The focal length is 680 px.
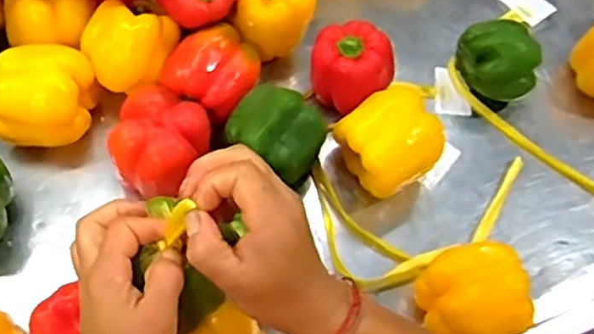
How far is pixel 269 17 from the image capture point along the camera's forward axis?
0.690m

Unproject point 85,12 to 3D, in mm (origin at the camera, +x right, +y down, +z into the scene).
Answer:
(-220, -161, 691)

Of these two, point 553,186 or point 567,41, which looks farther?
point 567,41

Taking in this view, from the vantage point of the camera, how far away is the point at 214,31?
2.193ft

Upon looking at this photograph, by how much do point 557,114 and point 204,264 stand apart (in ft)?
1.850

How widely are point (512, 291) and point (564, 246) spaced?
0.159m

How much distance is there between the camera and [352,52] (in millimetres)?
708

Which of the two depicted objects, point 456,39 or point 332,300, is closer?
point 332,300

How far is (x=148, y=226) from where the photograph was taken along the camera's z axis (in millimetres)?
401

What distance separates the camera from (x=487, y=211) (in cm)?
72.8

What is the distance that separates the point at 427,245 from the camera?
0.695 meters

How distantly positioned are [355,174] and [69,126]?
0.293 metres

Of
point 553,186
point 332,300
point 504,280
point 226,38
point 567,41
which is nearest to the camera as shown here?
point 332,300

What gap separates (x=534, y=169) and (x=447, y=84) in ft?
0.440

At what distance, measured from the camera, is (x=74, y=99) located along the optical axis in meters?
0.648

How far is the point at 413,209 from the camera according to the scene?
71.0 cm

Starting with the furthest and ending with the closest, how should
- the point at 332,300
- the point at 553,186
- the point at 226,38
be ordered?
the point at 553,186 → the point at 226,38 → the point at 332,300

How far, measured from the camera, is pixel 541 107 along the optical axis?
2.631 feet

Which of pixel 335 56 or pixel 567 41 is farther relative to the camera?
pixel 567 41

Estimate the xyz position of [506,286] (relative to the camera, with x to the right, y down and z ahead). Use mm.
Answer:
(182, 105, 604)

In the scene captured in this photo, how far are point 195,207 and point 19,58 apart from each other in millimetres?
362

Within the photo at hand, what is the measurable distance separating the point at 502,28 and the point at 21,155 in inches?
20.84

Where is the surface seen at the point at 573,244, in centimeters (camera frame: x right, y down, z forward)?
(28.9, 8.1, 73.0)
